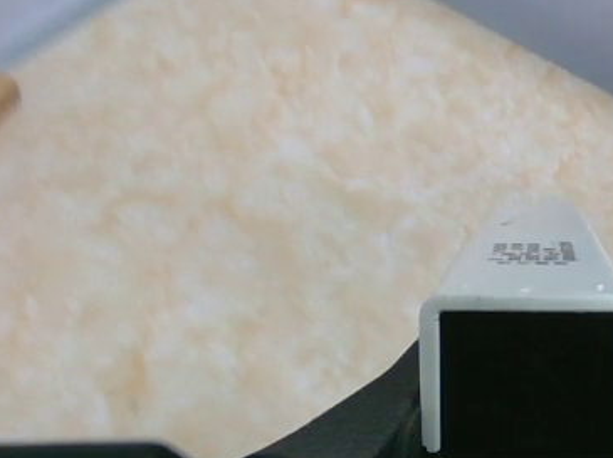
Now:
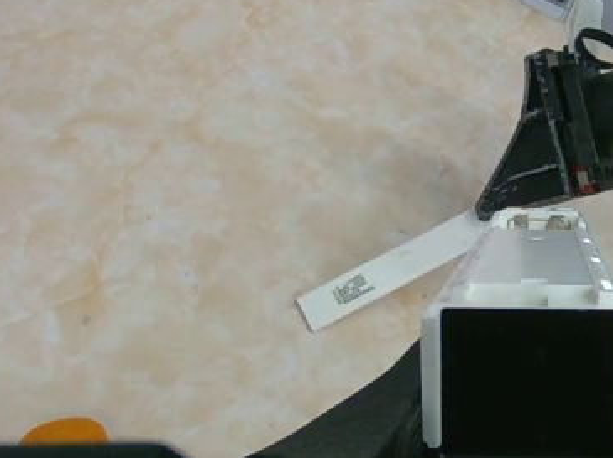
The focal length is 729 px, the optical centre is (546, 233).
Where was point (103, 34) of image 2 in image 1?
[141, 110]
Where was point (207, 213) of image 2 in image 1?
[242, 292]
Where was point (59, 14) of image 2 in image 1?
[100, 90]
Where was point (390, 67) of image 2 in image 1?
[413, 134]
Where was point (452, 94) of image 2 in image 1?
[473, 160]
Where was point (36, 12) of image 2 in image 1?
[78, 89]
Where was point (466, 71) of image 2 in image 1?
[486, 135]
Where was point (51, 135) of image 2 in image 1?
[95, 216]
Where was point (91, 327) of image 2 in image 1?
[137, 412]
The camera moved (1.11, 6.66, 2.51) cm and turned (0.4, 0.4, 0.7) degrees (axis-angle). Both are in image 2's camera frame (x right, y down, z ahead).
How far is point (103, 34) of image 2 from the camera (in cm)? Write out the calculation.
In image 1: (141, 110)
Lens distortion: small
With the camera's turn undone = (141, 110) rotated by (-0.4, -0.4, -0.7) degrees = (133, 120)
Parallax in y = 120 - 34 = 86 px
Pixels from centre = 120 - 233 = -113 px
Depth = (focal length · move down - pixels from centre · move ahead) / parallax = (729 · 6.66 - (-113) · 2.51) / 86 = (4855.14 - (-283.63)) / 86 = 5138.77 / 86 = 59.8 cm
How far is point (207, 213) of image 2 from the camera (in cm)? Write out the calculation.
In image 1: (242, 292)
Lens distortion: small
With the camera's turn undone = (242, 292) rotated by (-0.4, -0.4, -0.7) degrees = (237, 301)
Parallax in y = 301 - 213 = 88 px
Pixels from centre = 301 - 233 = 68 px
Depth = (focal length · move down - pixels from centre · move ahead) / parallax = (729 · 6.66 - 68 · 2.51) / 88 = (4855.14 - 170.68) / 88 = 4684.46 / 88 = 53.2 cm
